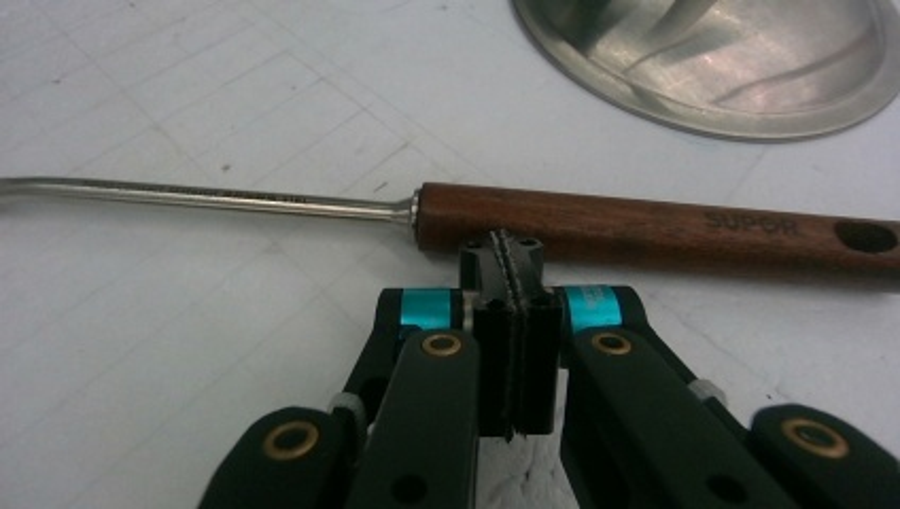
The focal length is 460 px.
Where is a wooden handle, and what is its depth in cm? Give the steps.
Location: (591, 227)
Opposite edges: (656, 268), (661, 202)
Size in pixels = √((661 − 656)² + (268 − 202)²) = 66 px
Actual size ≈ 1.6 cm
Distance from the camera = focal length × actual size ÷ size in pixels = 460 × 1.6 ÷ 66 = 11.2 cm
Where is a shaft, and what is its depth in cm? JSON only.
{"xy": [24, 185], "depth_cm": 12.0}
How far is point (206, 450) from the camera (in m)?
0.092
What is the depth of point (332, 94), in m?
0.143
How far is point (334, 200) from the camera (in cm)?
11.9
